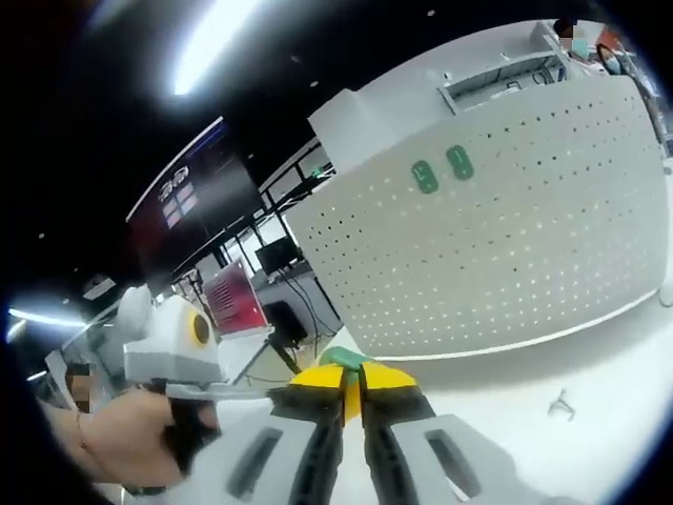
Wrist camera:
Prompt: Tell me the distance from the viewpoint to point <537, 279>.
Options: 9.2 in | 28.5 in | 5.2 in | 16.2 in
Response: 9.2 in

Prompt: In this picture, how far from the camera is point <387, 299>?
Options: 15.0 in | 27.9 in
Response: 15.0 in

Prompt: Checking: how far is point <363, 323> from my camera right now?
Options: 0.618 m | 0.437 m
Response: 0.437 m

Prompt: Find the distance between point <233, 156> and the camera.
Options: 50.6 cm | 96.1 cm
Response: 50.6 cm

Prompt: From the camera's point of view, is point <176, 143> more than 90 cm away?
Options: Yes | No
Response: Yes

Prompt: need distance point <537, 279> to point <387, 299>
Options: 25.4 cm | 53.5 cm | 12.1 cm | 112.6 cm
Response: 25.4 cm

